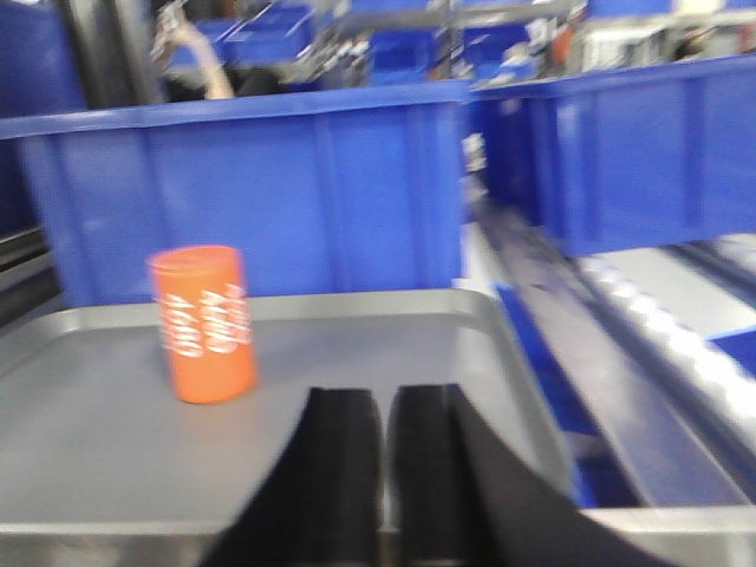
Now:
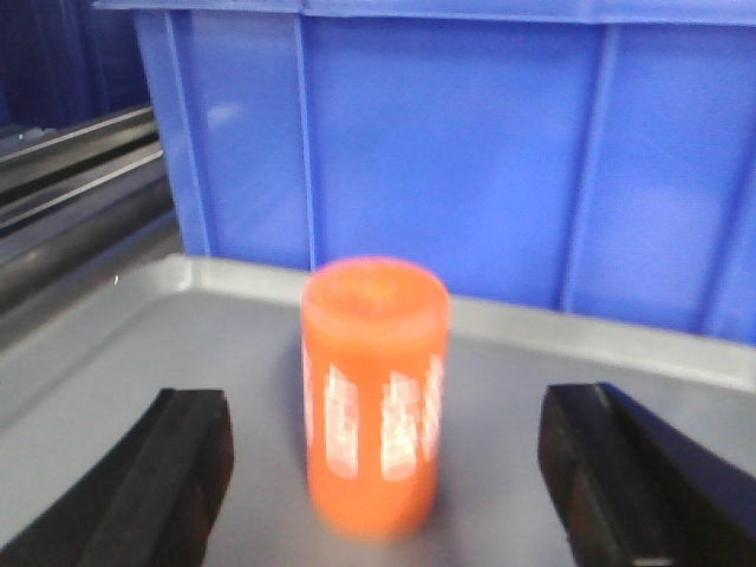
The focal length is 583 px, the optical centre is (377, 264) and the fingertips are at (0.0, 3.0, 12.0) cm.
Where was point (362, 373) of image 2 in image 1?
[186, 293]
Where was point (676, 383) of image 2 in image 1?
[409, 316]
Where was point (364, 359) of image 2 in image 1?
[186, 284]
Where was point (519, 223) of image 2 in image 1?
[302, 242]
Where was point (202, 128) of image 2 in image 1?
[81, 220]
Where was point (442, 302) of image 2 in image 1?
[229, 255]
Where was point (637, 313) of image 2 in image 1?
[386, 286]
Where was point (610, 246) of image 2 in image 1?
[358, 248]
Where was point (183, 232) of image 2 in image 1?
[71, 296]
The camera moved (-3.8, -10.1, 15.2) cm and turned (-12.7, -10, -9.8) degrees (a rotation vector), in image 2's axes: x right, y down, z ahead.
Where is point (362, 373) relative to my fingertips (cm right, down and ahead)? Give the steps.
Same point in image 1: (186, 293)
Lens distortion: small
With the camera's turn undone = (186, 293) rotated by (12.7, 10, 9.8) degrees = (300, 141)
Shift in y = 141 − 373 = -232 px
Pixels from centre = 141 − 264 = -123 px
Depth = (focal length × move down − pixels from centre × move ahead) / shift = (583 × (-10.1) − (-123) × 15.2) / (-232) = (-5888.3 − (-1869.6)) / (-232) = -4018.7 / (-232) = 17.3 cm
Right of the camera = (x − centre x) × depth / focal length = (362 − 377) × 17.3 / 583 = -0.4 cm
Down from the camera = (y − centre y) × depth / focal length = (373 − 264) × 17.3 / 583 = 3.2 cm
From the fingertips = (right, down, depth) − fingertips = (-0.4, 3.2, 17.3) − (0.0, 3.0, 12.0) = (-0.4, 0.2, 5.3) cm
Would closing now pinch that exact spot? no
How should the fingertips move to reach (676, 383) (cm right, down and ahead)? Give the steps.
Same point in image 1: (409, 316)
Lens distortion: small
With the camera's turn undone = (409, 316) rotated by (12.7, 10, 9.8) degrees = (515, 200)
Shift in y = 200 − 383 = -183 px
Pixels from centre = 200 − 264 = -64 px
Depth = (focal length × move down − pixels from centre × move ahead) / shift = (583 × (-10.1) − (-64) × 15.2) / (-183) = (-5888.3 − (-972.8)) / (-183) = -4915.5 / (-183) = 26.9 cm
Right of the camera ≈ 13.6 cm
Down from the camera ≈ 5.4 cm
From the fingertips = (right, down, depth) − fingertips = (13.6, 5.4, 26.9) − (0.0, 3.0, 12.0) = (13.6, 2.4, 14.9) cm
Would closing now pinch that exact spot? no
